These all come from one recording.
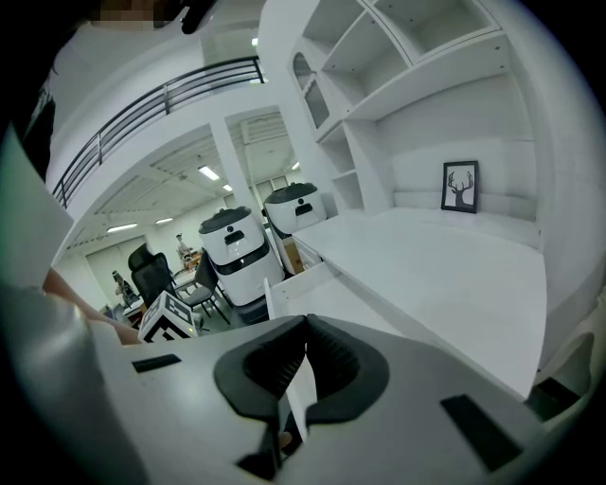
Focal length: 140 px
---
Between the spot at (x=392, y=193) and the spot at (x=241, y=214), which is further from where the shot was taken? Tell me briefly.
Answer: The spot at (x=241, y=214) is the more distant one.
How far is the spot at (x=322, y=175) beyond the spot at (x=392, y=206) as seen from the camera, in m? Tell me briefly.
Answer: Estimated 0.68 m.
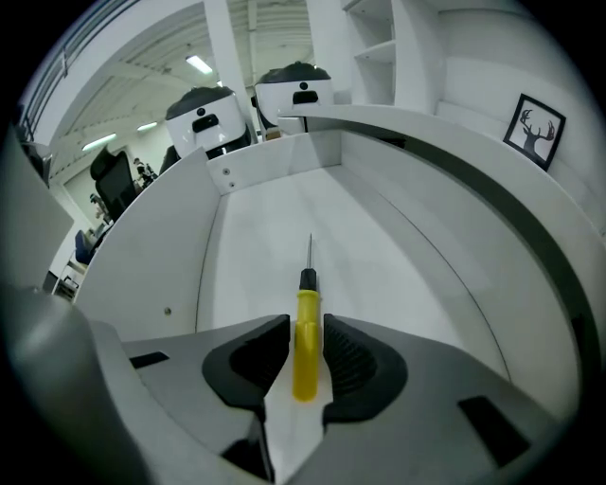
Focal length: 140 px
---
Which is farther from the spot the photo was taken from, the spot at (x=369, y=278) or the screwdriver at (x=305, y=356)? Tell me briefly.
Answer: the spot at (x=369, y=278)
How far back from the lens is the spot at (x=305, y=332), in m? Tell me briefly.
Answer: Roughly 0.11 m.
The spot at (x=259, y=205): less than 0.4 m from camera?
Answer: Yep.
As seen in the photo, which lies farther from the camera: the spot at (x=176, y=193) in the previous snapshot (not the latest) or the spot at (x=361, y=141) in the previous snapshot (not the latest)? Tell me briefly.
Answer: The spot at (x=176, y=193) in the previous snapshot (not the latest), it's more distant.
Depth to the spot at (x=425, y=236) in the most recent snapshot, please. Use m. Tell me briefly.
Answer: That's 0.16 m.
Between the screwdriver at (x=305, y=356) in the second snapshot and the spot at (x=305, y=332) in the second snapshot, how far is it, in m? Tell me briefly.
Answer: Approximately 0.02 m.
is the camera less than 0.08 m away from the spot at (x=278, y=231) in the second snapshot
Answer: Nope.
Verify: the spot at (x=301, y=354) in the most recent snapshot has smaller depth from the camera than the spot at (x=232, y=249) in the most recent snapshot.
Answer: Yep.
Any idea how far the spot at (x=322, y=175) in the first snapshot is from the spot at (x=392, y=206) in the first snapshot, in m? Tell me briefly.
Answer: Close to 0.93 m.
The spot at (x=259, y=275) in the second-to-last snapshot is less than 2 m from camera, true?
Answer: Yep.
